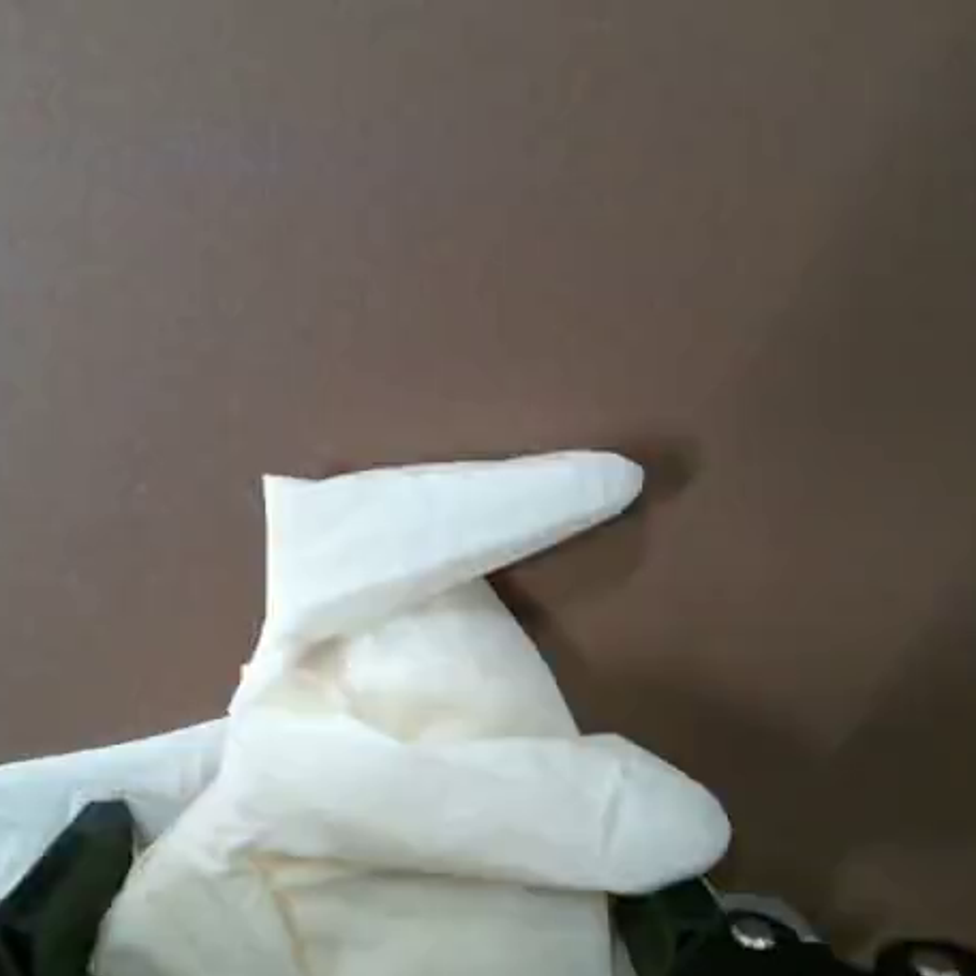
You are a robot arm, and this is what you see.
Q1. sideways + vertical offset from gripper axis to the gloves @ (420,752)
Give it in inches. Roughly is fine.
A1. 0 in to the right; 1 in up

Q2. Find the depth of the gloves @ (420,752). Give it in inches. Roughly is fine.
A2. about 5 in

